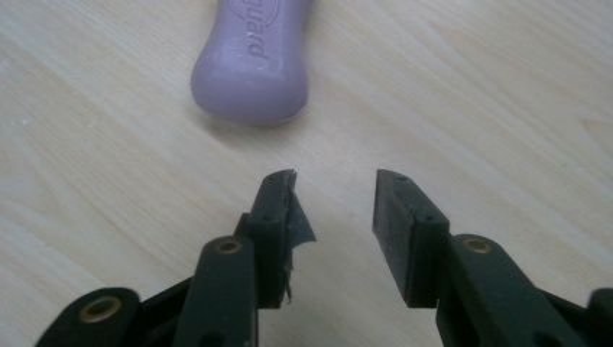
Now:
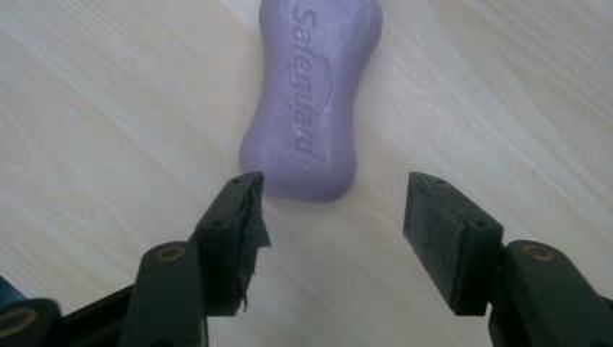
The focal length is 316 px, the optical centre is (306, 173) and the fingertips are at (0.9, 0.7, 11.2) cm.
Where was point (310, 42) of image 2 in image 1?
out of view
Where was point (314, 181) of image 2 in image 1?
[267, 84]
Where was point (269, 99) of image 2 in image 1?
[222, 15]
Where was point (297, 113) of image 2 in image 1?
[249, 24]
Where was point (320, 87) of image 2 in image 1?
[270, 4]
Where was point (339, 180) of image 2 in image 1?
[292, 85]
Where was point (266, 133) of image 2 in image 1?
[221, 42]
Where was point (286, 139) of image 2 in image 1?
[239, 44]
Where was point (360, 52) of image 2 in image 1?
out of view
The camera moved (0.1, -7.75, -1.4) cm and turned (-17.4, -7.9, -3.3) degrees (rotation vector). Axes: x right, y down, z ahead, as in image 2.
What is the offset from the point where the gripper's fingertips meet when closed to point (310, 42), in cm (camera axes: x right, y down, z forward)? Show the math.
Same point in image 1: out of view, so can't triangulate
Estimated depth ≈ 12.0 cm
Right of the camera = (x − centre x) × depth ÷ focal length = (310 − 306) × 12.0 ÷ 316 = 0.2 cm
Down from the camera = (y − centre y) × depth ÷ focal length = (42 − 173) × 12.0 ÷ 316 = -5.0 cm
From the fingertips = (right, down, depth) − fingertips = (0.2, -5.0, 12.0) − (0.9, 0.7, 11.2) = (-0.7, -5.7, 0.8) cm
Would the fingertips close on that exact spot? no
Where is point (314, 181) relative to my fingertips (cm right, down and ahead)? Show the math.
Same point in image 1: (267, 84)
Lens distortion: small
Without the rotation = (267, 84) rotated by (17.4, 7.9, 3.3) degrees = (318, -33)
Disparity in y = -33 − 181 = -214 px
Pixels from centre = -33 − 173 = -206 px
Depth = (focal length × move down − pixels from centre × move ahead) ÷ disparity = (316 × (-7.75) − (-206) × (-1.4)) ÷ (-214) = (-2449 − 288.4) ÷ (-214) = -2737.4 ÷ (-214) = 12.8 cm
Right of the camera = (x − centre x) × depth ÷ focal length = (314 − 306) × 12.8 ÷ 316 = 0.3 cm
Down from the camera = (y − centre y) × depth ÷ focal length = (181 − 173) × 12.8 ÷ 316 = 0.3 cm
From the fingertips = (right, down, depth) − fingertips = (0.3, 0.3, 12.8) − (0.9, 0.7, 11.2) = (-0.6, -0.4, 1.6) cm
Would the fingertips close on that exact spot? no
